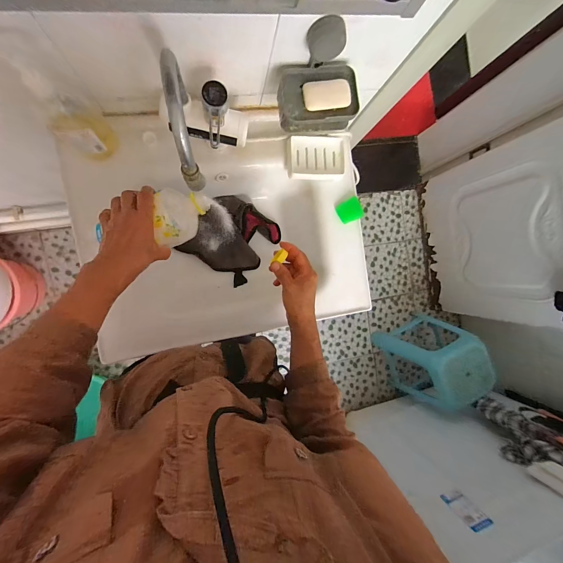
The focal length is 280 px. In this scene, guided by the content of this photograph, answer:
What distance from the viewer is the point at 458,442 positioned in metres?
1.166

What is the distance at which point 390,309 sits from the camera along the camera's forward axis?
1.559 m

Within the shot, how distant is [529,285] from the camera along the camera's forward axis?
3.453 feet

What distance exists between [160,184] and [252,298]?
0.320 metres

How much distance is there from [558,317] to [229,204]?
1.154 metres

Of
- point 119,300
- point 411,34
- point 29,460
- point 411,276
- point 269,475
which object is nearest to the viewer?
point 269,475

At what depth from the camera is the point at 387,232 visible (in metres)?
1.556

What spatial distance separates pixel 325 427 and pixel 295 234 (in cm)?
45.3

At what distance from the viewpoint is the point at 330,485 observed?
0.265 metres

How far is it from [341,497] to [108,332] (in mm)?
518

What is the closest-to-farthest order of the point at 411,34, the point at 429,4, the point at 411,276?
the point at 429,4 → the point at 411,34 → the point at 411,276

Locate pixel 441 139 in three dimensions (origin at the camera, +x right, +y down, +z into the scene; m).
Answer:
(0.837, -0.742, 1.478)

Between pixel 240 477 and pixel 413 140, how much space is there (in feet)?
6.188

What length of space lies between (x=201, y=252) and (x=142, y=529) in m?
0.568

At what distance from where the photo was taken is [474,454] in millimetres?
1099

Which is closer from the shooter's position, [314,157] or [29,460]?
[29,460]

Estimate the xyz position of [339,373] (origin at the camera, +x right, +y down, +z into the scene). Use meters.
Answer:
(0.319, 0.511, 1.510)

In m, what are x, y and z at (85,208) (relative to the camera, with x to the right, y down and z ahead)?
(-0.385, -0.142, 0.545)

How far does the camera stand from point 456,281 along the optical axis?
1414mm

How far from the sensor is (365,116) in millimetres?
703

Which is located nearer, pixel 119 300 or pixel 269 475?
pixel 269 475

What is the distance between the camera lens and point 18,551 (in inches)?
7.49

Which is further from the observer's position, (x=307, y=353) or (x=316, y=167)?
(x=316, y=167)
